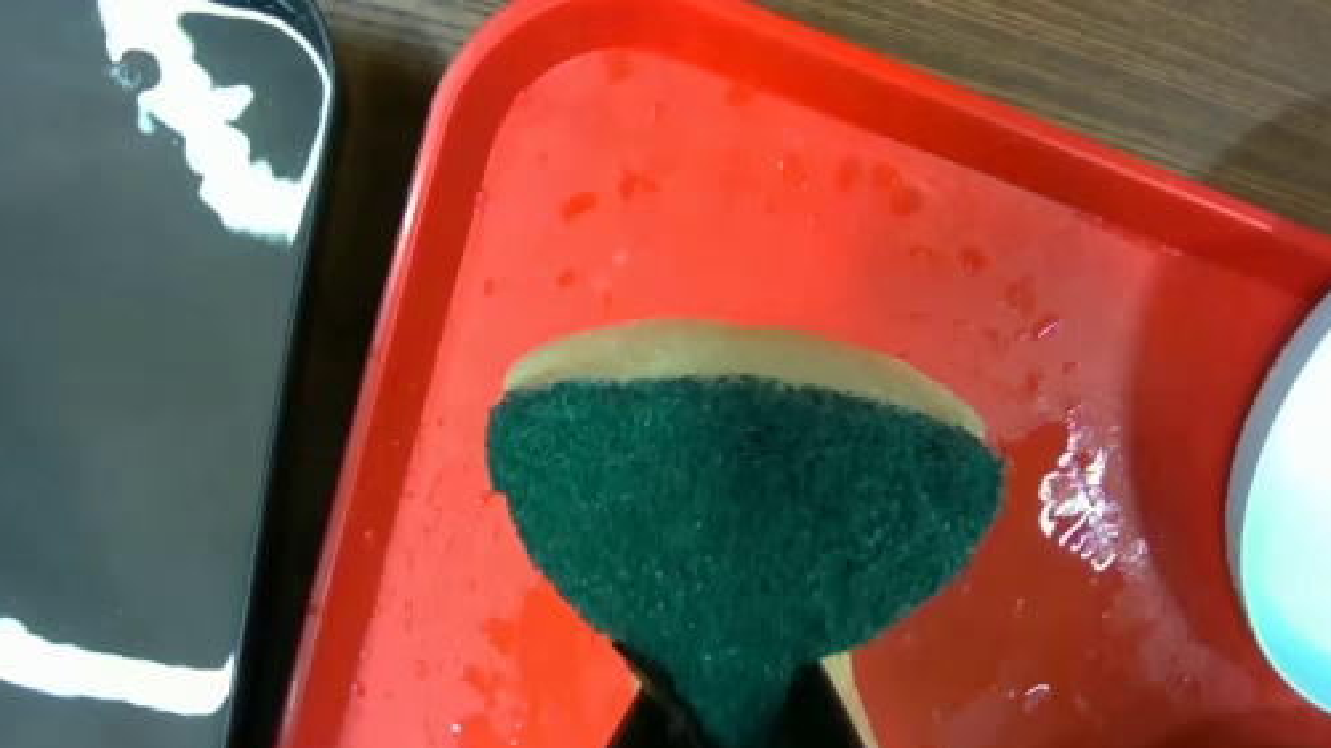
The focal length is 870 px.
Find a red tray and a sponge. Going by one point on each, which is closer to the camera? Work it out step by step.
Red tray: pixel (690, 163), depth: about 21.7 cm
Sponge: pixel (749, 475), depth: about 7.8 cm
Comparison: 7.8 < 21.7
Answer: sponge
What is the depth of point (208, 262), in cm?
20.2
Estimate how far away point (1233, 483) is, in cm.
25.2
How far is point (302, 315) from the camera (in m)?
0.21
